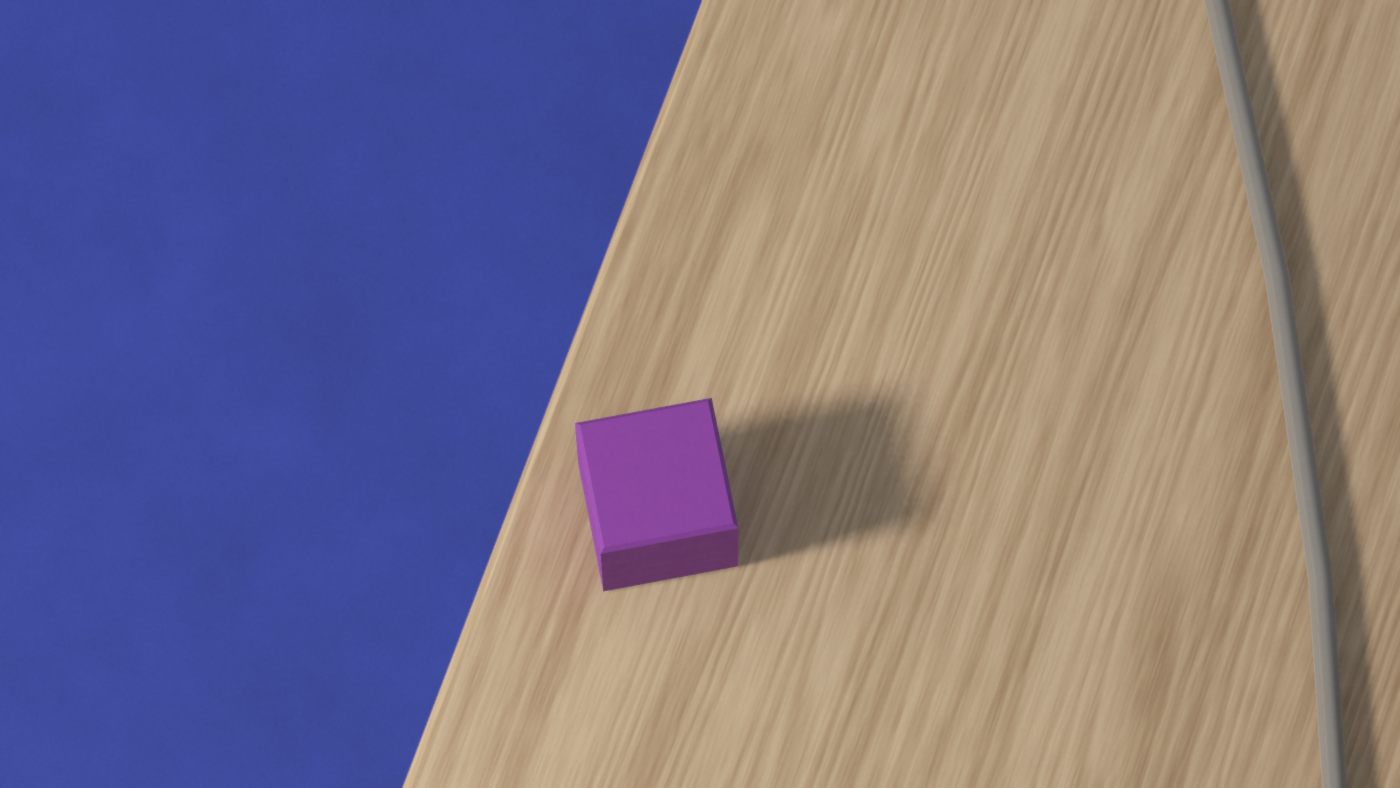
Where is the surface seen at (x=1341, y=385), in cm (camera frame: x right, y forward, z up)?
(14.4, 121.0, 0.2)

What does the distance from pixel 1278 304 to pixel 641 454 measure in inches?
5.95

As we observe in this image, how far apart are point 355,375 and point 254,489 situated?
0.061 m

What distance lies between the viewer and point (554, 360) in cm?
212.8

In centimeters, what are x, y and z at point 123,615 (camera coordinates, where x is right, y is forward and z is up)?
(-22.4, 209.5, -8.6)

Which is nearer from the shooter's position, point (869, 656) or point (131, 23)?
point (869, 656)

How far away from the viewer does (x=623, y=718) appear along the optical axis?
1.185 meters

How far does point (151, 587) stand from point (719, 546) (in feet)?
3.106

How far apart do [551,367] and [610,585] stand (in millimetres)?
940

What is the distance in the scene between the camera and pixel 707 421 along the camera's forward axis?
1.175 meters

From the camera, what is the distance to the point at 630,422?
117.5 centimetres

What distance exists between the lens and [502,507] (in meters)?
2.109

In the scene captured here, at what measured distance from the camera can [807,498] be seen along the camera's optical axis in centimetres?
120.1

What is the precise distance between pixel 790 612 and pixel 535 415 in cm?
93.3

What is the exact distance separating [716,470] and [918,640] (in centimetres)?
6.2

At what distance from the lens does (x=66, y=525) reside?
210.7cm

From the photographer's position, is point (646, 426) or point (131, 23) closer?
point (646, 426)

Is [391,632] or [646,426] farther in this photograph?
[391,632]

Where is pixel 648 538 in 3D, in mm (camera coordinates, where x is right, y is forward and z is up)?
(-11, 1167, -31)

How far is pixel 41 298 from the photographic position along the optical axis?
7.012ft

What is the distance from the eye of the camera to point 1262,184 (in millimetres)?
1219
